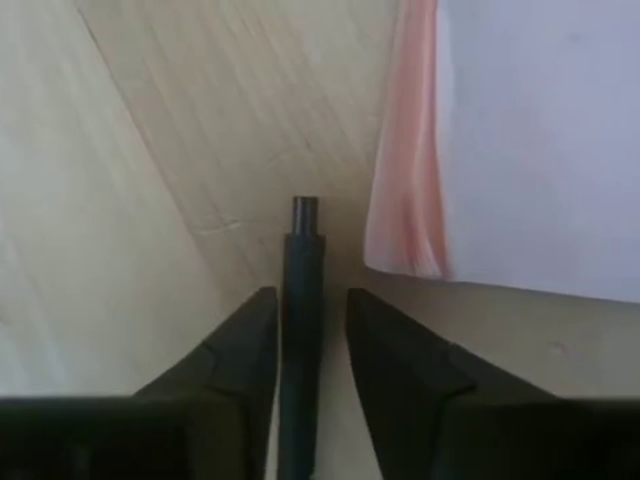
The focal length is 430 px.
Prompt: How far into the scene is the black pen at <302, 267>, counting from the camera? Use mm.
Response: 100 mm.

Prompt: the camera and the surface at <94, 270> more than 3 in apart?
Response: Yes.

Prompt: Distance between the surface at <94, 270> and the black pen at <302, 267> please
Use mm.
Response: 57 mm.

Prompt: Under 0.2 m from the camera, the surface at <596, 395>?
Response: Yes.

